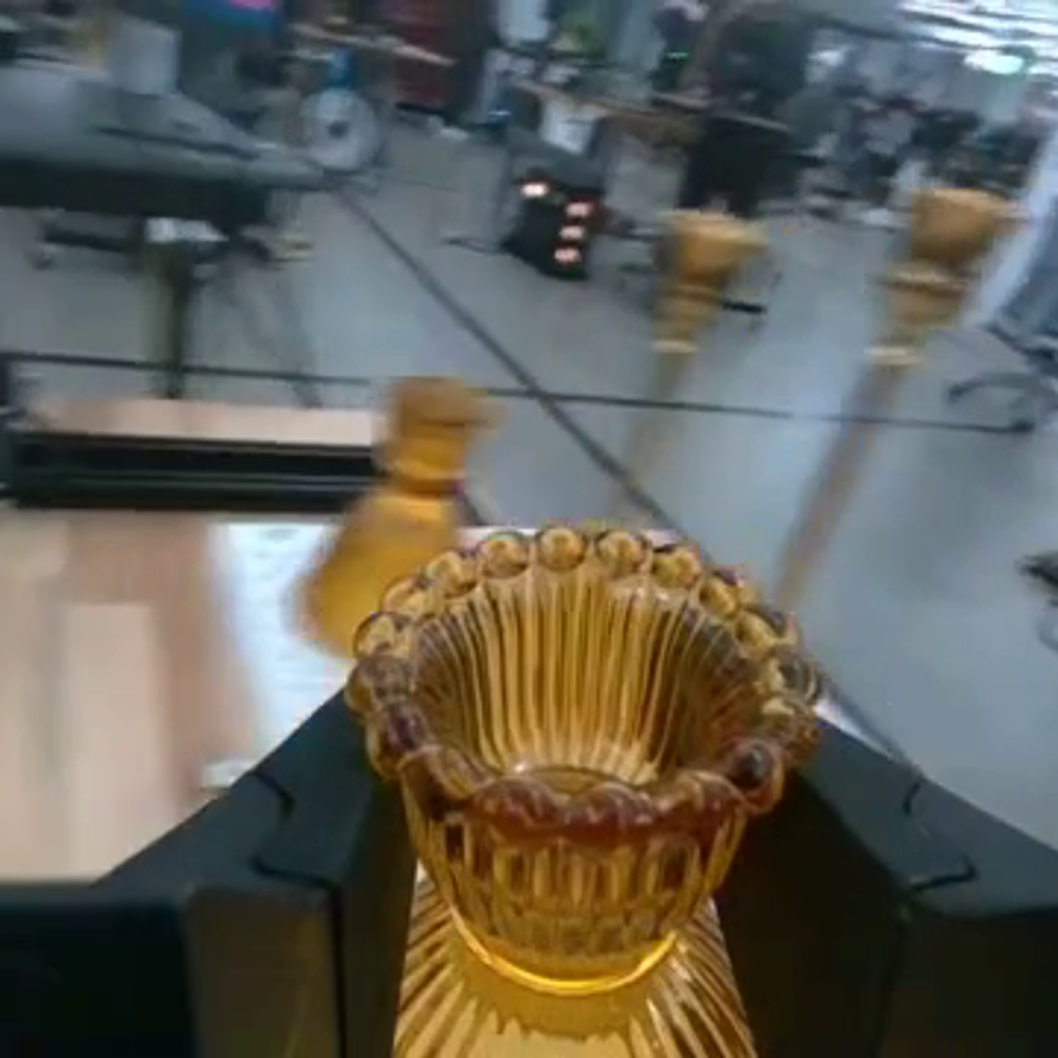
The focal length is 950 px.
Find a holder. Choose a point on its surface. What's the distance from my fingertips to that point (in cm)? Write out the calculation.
Where the fingertips would meet: at (559, 695), depth ~ 10.9 cm
Holder: at (586, 747), depth ~ 10.3 cm
Forward = object depth - fingertip depth = 10.3 - 10.9 = -0.6 cm
Right of the fingertips ~ 0.2 cm
Down from the fingertips ~ 0.5 cm
Straight-line distance = sqrt(forward**2 + right**2 + down**2) = sqrt((-0.6)**2 + 0.2**2 + 0.5**2) = 0.8 cm
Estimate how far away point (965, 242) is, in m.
0.236
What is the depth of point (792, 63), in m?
4.347
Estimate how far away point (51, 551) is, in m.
0.575
